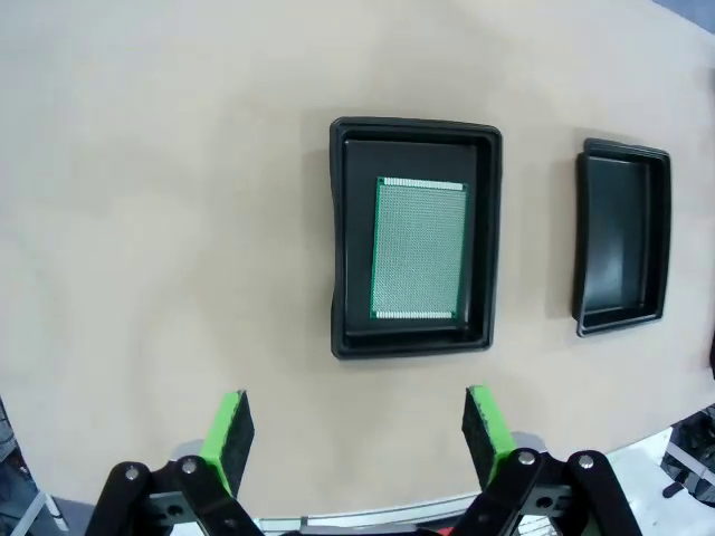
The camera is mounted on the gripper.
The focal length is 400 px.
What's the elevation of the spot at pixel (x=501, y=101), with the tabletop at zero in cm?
approx. 0.0 centimeters
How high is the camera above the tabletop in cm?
approx. 33.1 centimeters
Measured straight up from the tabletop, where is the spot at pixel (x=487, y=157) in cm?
approx. 2.2 centimeters
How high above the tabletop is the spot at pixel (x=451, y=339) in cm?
approx. 2.0 centimeters
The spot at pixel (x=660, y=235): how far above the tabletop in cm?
approx. 2.0 centimeters
